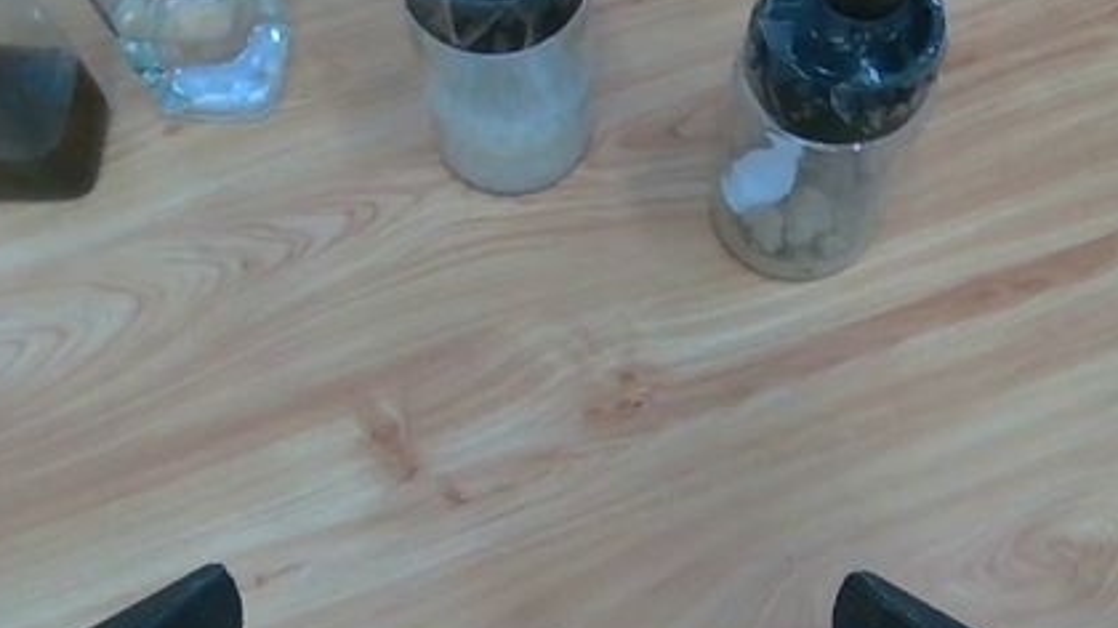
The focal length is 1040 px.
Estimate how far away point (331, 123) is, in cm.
43.2
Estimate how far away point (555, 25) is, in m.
0.334
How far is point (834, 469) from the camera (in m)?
0.377
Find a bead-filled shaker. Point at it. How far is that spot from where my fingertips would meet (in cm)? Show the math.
Where the fingertips would meet: at (534, 600), depth: about 14.9 cm
Bead-filled shaker: at (834, 78), depth: about 30.0 cm
Ahead = object depth - fingertip depth = 30.0 - 14.9 = 15.1 cm
Right of the fingertips: about 8.6 cm
Down from the fingertips: about -13.1 cm
Straight-line distance = sqrt(ahead^2 + right^2 + down^2) = sqrt(15.1^2 + 8.6^2 + (-13.1)^2) = 21.8 cm
